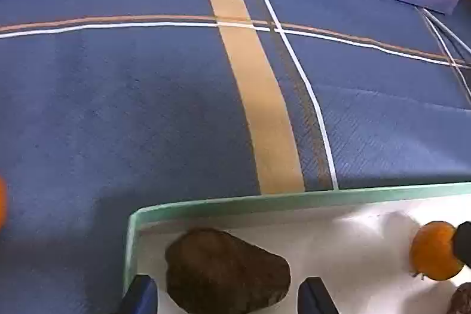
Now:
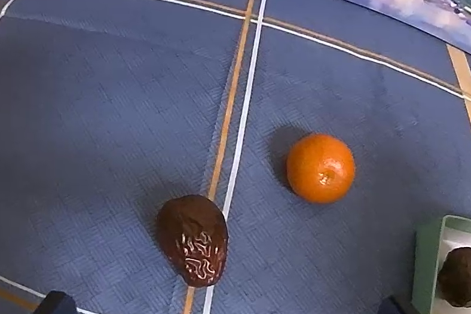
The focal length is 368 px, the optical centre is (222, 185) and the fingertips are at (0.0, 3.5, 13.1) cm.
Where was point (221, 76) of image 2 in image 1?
out of view
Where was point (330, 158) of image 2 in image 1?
out of view
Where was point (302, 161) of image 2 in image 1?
out of view
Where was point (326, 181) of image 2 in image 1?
out of view
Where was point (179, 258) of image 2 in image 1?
out of view
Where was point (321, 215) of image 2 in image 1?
out of view
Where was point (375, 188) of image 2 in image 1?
[63, 198]
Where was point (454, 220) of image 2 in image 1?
[161, 211]
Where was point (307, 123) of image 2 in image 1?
out of view
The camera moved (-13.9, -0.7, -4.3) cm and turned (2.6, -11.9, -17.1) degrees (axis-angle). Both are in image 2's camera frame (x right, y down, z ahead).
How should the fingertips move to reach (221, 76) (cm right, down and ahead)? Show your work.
Same point in image 1: out of view, so can't triangulate
Depth by eye ~ 23.2 cm
Right of the camera ~ -0.1 cm
Down from the camera ~ -7.1 cm
Offset = (right, down, depth) - fingertips = (-0.1, -7.1, 23.2) - (0.0, 3.5, 13.1) = (-0.1, -10.6, 10.1) cm
Would closing now pinch that exact spot? no
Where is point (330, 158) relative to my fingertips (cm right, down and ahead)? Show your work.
Same point in image 1: out of view, so can't triangulate
Depth by eye ~ 18.9 cm
Right of the camera ~ 5.7 cm
Down from the camera ~ -1.5 cm
Offset = (right, down, depth) - fingertips = (5.7, -1.5, 18.9) - (0.0, 3.5, 13.1) = (5.7, -5.0, 5.8) cm
Would closing now pinch that exact spot? no
